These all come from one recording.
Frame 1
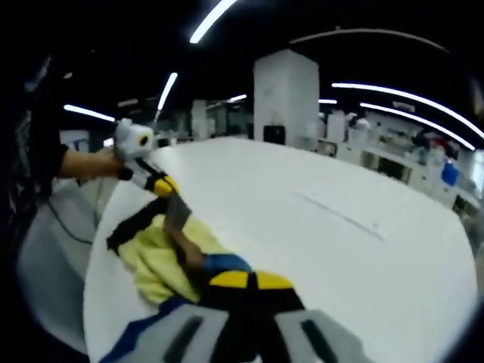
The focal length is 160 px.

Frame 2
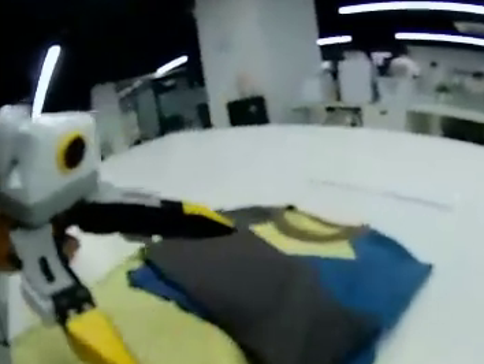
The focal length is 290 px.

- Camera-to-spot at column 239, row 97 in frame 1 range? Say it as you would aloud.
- Four hundred sixty-two centimetres
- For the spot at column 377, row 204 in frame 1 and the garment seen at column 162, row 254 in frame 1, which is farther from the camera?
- The spot at column 377, row 204 in frame 1
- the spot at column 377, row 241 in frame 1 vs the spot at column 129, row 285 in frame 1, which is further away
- The spot at column 377, row 241 in frame 1
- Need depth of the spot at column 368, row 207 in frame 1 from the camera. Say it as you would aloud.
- Thirty-five centimetres
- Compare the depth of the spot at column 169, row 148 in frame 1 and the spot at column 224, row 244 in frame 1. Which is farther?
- The spot at column 169, row 148 in frame 1
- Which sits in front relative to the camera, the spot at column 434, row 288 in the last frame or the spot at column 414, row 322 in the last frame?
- The spot at column 414, row 322 in the last frame
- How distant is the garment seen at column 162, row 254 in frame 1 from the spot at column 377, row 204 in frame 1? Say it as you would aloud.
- Fifty-four centimetres
